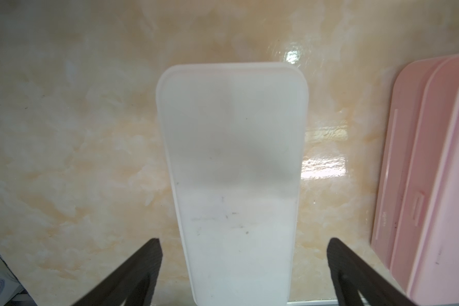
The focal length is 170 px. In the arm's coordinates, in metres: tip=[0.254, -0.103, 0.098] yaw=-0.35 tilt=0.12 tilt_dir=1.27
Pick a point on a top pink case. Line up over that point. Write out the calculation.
Top pink case: at (434, 230)
Where the gripper would land: (245, 216)
Gap right in the image ≈ 0.140 m
Gap up in the image ≈ -0.017 m
Image right, in the arm's axes = (cos(yaw), sin(yaw)) = (cos(-0.35), sin(-0.35)) = (0.939, -0.343)
Image up, in the arm's axes = (-sin(yaw), cos(yaw)) = (0.343, 0.939)
Move = gap right · image right + gap up · image up = 0.140 · (0.939, -0.343) + (-0.017) · (0.343, 0.939) = (0.126, -0.064) m
Target = tip + move = (0.254, -0.103) + (0.126, -0.064) = (0.380, -0.167) m
Length of the move = √(0.126² + (-0.064)²) = 0.141 m
Lined up to begin with (within 0.02 m)? 0.141 ≥ 0.02, so no
